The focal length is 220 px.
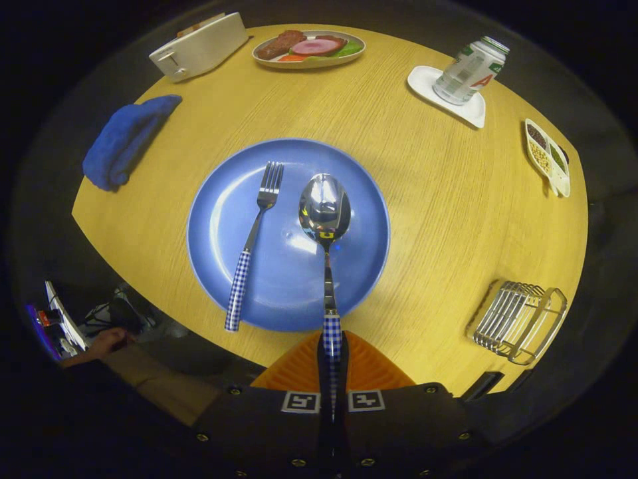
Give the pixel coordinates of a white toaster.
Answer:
(200, 46)

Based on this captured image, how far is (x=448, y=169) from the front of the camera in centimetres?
22.3

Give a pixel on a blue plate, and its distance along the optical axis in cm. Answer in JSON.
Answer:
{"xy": [223, 219], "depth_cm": 21.8}

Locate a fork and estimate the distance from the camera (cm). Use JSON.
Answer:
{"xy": [240, 284], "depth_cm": 19.0}

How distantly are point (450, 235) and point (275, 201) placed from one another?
20.0 cm

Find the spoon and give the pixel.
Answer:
[325, 213]

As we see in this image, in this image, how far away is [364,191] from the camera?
20.8 cm

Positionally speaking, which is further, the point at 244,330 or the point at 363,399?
the point at 244,330

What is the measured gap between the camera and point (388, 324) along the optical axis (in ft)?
0.718

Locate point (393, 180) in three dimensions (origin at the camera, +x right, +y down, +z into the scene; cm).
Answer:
(8.1, -7.6, 22.6)

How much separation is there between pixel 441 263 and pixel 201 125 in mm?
385

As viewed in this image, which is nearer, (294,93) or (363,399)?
(363,399)

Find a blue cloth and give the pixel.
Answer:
(127, 140)

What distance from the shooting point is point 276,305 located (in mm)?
212

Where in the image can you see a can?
(470,70)

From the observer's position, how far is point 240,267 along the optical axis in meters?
0.195

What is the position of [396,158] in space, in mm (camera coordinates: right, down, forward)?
(88, -109, 227)

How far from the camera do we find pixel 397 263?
0.727 ft

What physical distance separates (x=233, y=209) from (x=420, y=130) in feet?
0.831

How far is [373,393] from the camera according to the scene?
6.2 centimetres

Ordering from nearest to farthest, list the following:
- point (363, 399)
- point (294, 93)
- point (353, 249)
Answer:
point (363, 399), point (353, 249), point (294, 93)

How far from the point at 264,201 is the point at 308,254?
7.7 centimetres

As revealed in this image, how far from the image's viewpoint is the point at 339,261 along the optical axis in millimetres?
216
